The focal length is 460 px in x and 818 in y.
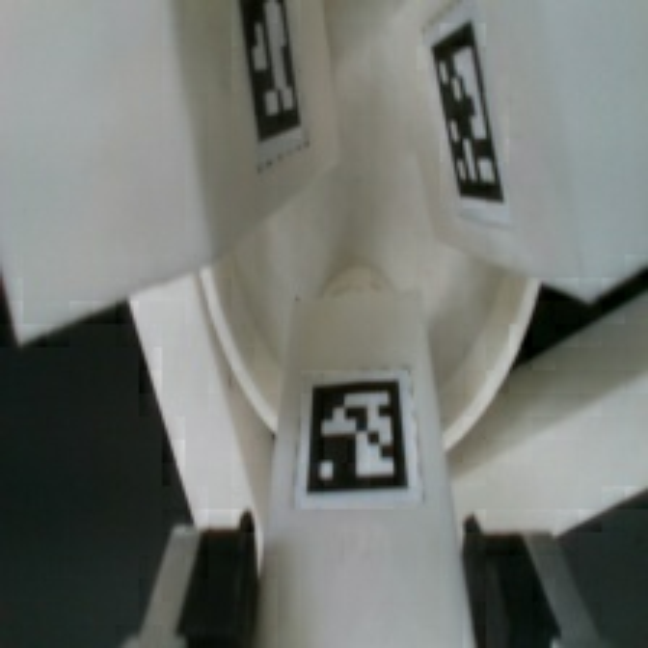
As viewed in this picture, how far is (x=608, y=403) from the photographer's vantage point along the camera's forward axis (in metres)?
0.13

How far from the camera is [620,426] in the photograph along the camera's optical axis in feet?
0.43

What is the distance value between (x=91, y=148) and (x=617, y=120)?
2.94 inches

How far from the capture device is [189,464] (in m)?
0.15

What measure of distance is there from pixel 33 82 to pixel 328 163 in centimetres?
7.3

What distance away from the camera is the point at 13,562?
0.631 ft

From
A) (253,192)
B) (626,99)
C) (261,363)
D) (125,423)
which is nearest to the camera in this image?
(626,99)

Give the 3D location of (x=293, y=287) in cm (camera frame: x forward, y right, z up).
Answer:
(15.4, -1.2, 0.6)

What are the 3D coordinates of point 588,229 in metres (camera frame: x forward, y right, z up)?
(0.063, 0.036, 0.007)

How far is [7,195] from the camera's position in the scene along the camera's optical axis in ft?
0.23

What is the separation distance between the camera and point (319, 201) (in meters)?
0.15

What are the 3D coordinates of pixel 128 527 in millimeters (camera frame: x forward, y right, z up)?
(185, -81, -47)

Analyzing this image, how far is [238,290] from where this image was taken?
0.487ft

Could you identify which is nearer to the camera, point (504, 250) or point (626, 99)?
point (626, 99)

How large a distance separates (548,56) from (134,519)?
0.576 ft

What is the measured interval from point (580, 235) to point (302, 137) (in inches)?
2.54

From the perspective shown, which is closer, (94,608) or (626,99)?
(626,99)

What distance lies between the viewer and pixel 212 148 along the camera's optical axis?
0.239ft

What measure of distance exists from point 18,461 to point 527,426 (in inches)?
7.50

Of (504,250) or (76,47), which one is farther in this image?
(504,250)

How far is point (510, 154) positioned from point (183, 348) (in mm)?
100

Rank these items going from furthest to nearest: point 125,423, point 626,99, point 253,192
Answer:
1. point 125,423
2. point 253,192
3. point 626,99

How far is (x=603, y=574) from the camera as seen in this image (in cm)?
17.1
